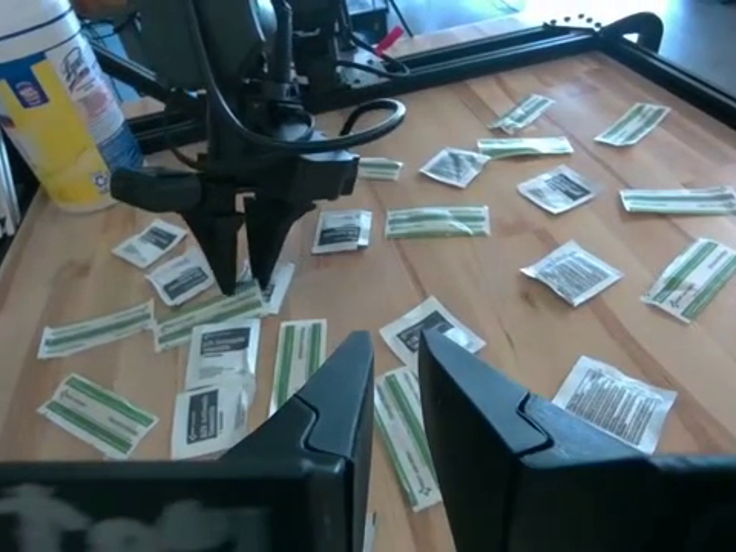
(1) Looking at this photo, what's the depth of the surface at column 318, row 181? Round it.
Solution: Maybe 0.32 metres.
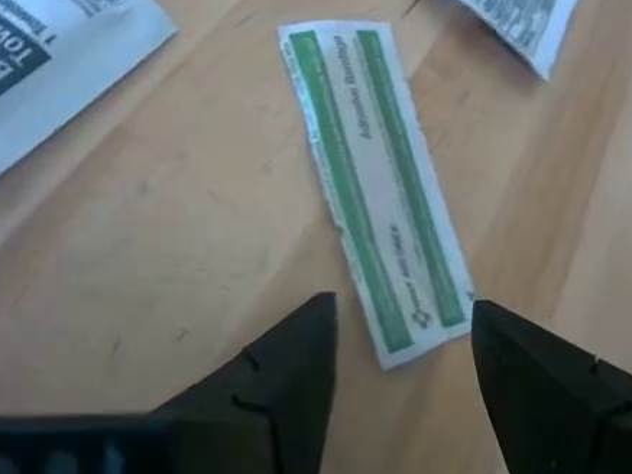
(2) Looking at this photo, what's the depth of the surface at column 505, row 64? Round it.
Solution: Maybe 0.14 metres.
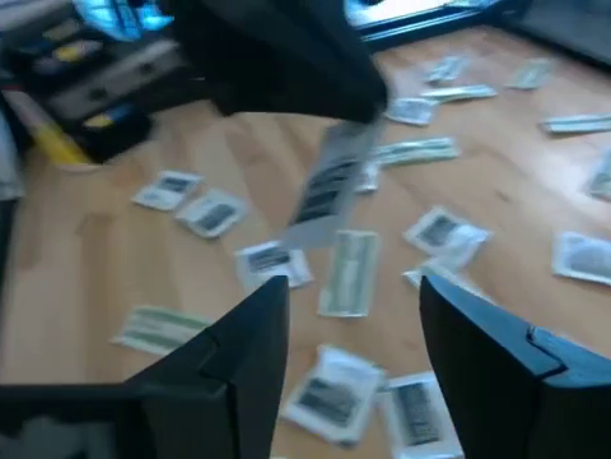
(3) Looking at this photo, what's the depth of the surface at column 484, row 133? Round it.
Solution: Maybe 0.46 metres.
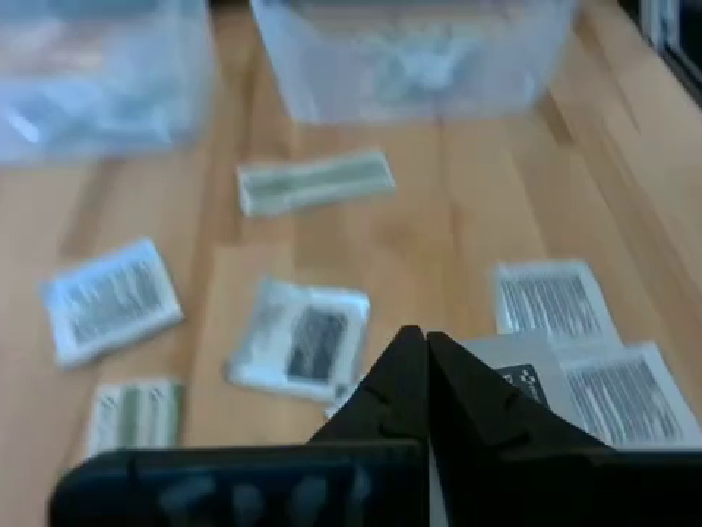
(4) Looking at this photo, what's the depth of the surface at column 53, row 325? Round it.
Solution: Maybe 0.24 metres.
